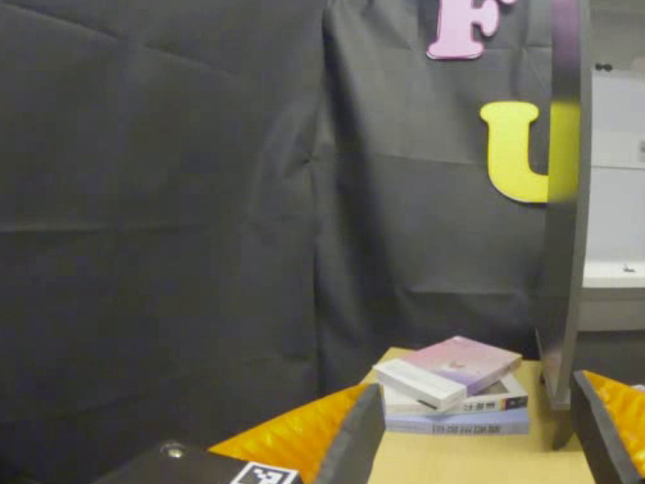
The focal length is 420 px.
From where the picture was taken, the spot at 400,212 is about 43.3 inches away.
Along the camera's viewing axis, the spot at 410,376 is 25.9 inches out.
Checking the spot at 318,87 against the spot at 641,103, the one with less depth is the spot at 641,103.
In this image, the depth of the spot at 423,140 is roughly 42.8 inches.
The camera sees the spot at 544,198 at a depth of 36.8 inches.
